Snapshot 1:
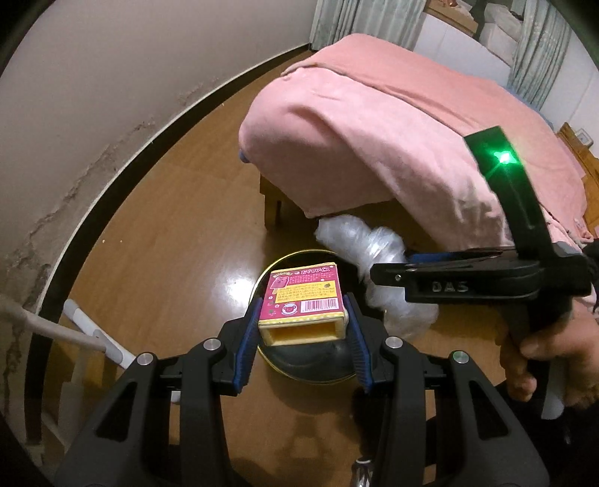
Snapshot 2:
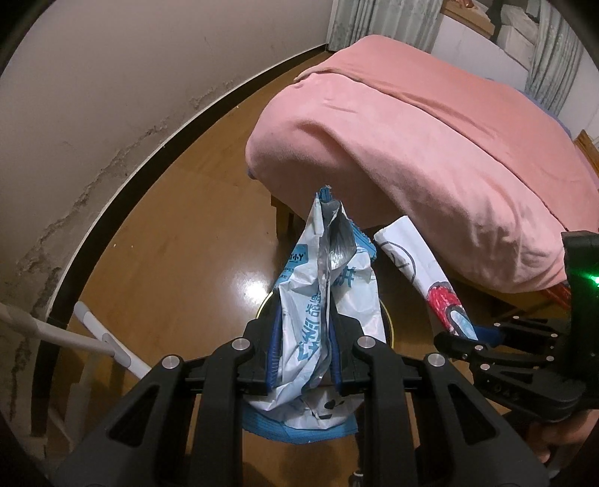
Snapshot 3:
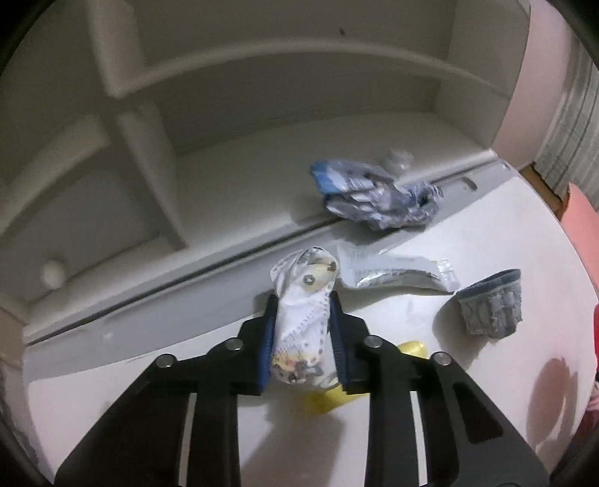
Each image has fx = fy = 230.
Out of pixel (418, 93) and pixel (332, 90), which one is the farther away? That's pixel (418, 93).
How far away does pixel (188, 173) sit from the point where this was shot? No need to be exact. 196 mm from the camera.
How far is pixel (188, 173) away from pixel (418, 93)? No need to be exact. It comes to 385 mm.
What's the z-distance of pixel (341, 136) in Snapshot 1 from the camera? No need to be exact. Around 294 mm.
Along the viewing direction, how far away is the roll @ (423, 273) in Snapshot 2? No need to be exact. Its depth is about 177 mm.
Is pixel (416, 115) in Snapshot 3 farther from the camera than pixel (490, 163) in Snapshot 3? Yes
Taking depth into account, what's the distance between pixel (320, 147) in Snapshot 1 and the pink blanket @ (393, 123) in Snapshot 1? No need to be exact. They're about 166 mm apart.
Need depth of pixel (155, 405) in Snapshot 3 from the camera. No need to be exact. It's roughly 48 mm from the lens.
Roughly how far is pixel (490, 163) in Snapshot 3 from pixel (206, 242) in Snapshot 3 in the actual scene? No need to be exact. Best guess: 379 mm.
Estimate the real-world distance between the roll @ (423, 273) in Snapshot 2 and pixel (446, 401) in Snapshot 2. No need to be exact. Roughly 150 mm in a straight line.
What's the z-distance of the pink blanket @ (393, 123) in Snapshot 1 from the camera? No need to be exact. 353 mm.
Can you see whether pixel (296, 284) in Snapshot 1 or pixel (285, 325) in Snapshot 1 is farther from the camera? Pixel (296, 284) in Snapshot 1 is the more distant one.
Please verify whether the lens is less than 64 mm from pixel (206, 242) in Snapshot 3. No
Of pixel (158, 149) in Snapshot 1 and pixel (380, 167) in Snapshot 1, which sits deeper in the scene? The farther one is pixel (158, 149) in Snapshot 1.
